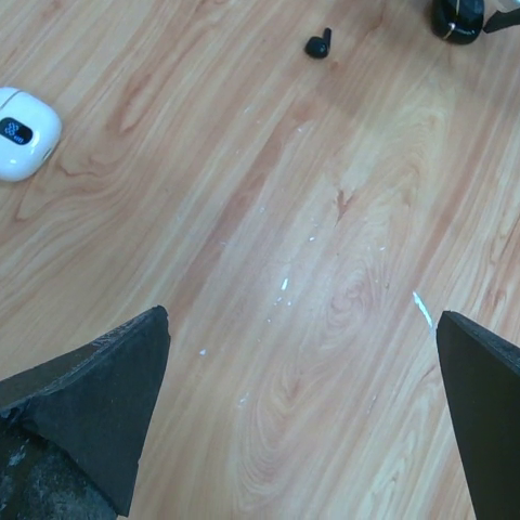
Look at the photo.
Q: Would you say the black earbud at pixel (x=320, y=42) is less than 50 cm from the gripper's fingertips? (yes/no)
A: Yes
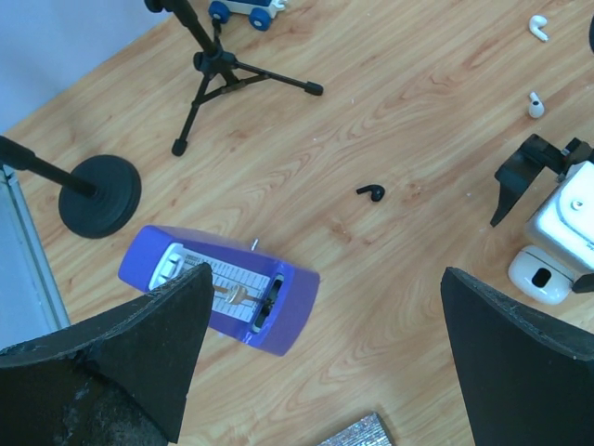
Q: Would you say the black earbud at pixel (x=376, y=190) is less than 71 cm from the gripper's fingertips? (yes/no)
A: Yes
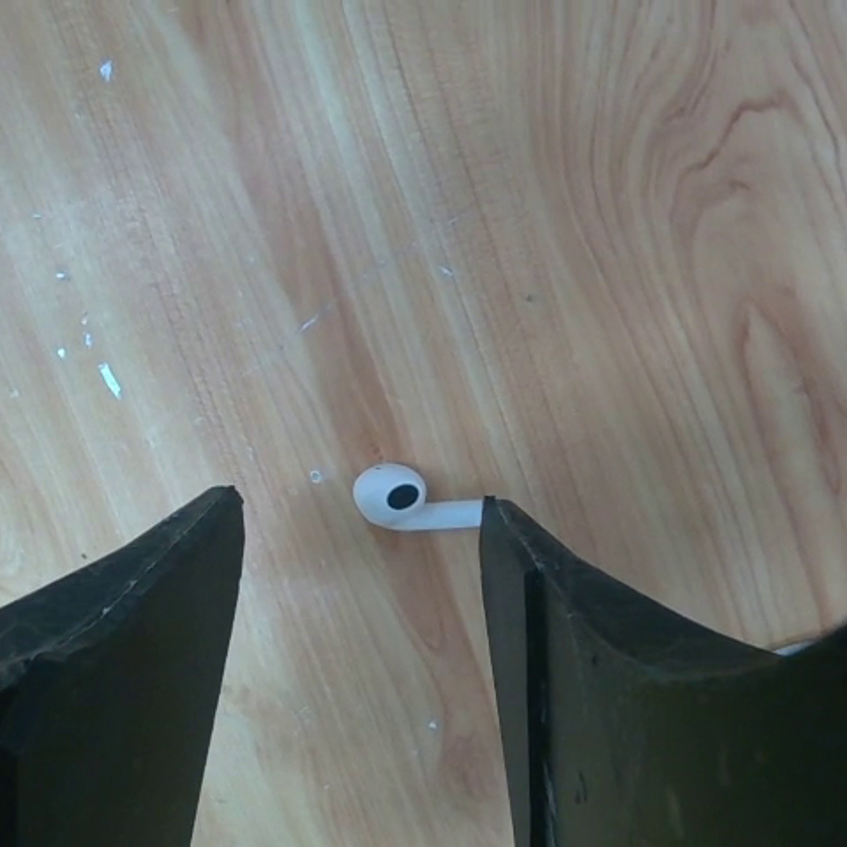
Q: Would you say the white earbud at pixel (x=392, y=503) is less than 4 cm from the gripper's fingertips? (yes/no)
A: Yes
